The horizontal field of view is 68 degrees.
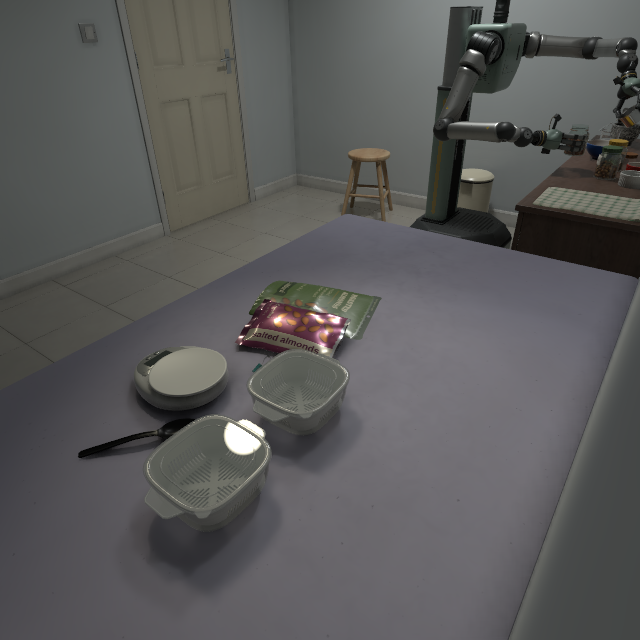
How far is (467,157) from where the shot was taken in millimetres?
3215

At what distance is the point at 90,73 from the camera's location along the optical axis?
8.335 ft

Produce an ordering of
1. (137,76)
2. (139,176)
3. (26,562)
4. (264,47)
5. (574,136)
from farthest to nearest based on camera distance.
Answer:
(264,47), (139,176), (137,76), (574,136), (26,562)

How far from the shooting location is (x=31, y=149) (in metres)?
2.42

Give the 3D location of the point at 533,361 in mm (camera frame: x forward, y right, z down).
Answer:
(736, 333, 65)

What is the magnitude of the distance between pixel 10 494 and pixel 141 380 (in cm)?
20.2

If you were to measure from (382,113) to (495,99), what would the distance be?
81.5cm

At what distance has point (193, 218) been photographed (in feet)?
11.15

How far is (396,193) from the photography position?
3.64 meters

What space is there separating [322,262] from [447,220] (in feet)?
5.82

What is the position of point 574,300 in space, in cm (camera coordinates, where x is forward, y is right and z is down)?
(89.2, 48.1, -3.7)

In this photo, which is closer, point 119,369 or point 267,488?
point 267,488

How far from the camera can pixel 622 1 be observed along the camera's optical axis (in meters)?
2.41

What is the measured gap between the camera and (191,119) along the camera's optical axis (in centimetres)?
314.5

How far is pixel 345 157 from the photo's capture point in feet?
12.44

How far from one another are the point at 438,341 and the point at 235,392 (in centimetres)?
34.3

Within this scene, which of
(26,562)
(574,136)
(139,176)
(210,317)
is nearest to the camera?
(26,562)

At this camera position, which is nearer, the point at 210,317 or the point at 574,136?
the point at 210,317

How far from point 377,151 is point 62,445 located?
3.08 m

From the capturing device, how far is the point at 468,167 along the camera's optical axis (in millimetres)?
3241

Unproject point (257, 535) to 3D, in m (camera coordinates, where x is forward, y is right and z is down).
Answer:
(0.495, -0.065, 0.226)

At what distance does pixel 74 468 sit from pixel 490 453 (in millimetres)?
510

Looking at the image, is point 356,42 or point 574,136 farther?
point 356,42
